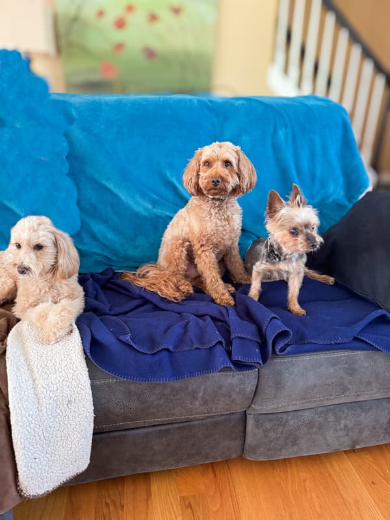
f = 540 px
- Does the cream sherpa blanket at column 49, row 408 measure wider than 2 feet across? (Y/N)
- N.
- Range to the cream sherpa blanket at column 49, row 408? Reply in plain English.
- The cream sherpa blanket at column 49, row 408 sits 4.6 feet from the camera.
